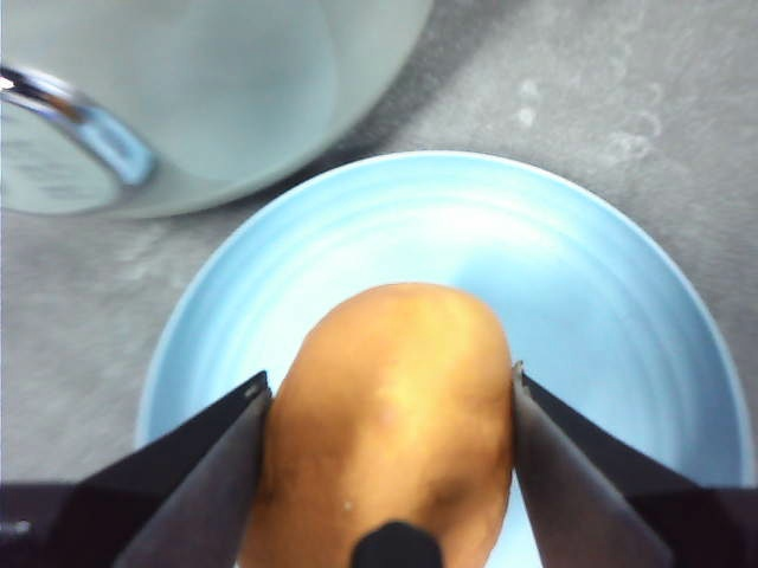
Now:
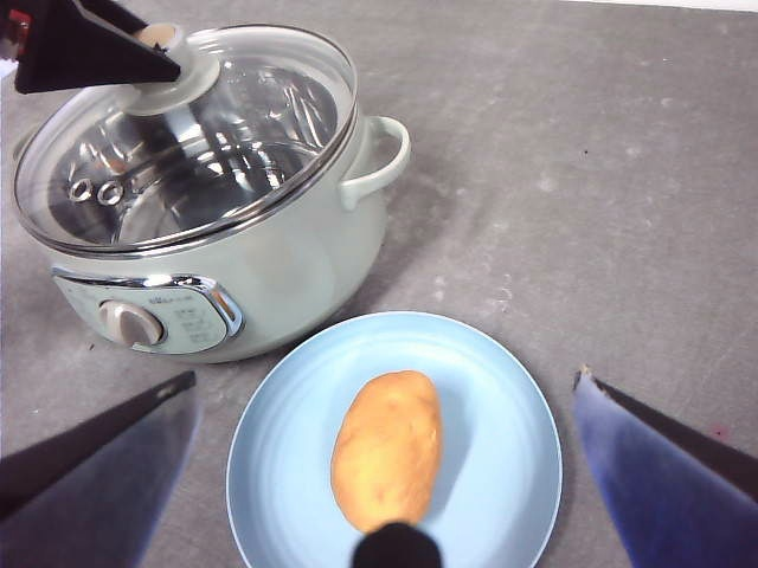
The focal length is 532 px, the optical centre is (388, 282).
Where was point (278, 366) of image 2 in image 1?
[229, 242]
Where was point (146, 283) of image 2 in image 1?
out of view
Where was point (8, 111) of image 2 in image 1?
out of view
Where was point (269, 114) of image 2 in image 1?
out of view
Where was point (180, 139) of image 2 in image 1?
out of view
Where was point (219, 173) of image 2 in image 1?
out of view
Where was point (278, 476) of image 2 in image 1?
hidden
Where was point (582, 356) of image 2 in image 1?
out of view
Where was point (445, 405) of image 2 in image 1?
[525, 329]
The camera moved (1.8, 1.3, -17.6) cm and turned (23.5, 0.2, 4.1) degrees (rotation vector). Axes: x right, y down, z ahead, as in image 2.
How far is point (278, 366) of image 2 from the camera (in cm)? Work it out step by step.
Same point in image 1: (229, 242)
Lens distortion: small
Without the rotation = (229, 242) rotated by (-23.5, -0.2, -4.1) degrees = (223, 480)
Disparity in y = 480 − 366 = 114 px
Pixels from centre = 480 − 282 = 198 px
Depth = (focal length × move down − pixels from centre × move ahead) / disparity = (532 × 1.3 − 198 × (-17.6)) / 114 = (691.6 − (-3484.8)) / 114 = 4176.4 / 114 = 36.6 cm
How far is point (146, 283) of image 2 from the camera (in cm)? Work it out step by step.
Same point in image 1: out of view, so can't triangulate
Depth by eye ≈ 31.2 cm
